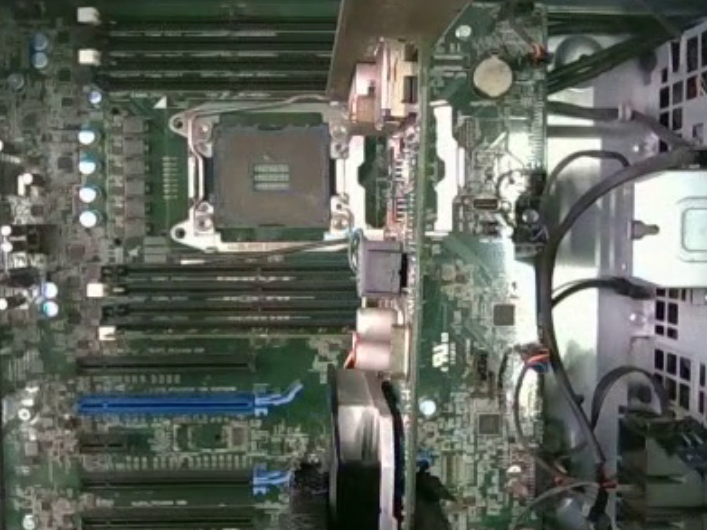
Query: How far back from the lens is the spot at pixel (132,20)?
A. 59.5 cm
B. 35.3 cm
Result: B.
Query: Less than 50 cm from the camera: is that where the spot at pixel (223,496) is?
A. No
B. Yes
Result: B.
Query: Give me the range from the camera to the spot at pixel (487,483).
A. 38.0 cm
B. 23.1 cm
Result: A.
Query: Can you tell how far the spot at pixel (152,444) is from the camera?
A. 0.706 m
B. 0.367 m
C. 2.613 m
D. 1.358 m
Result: B.
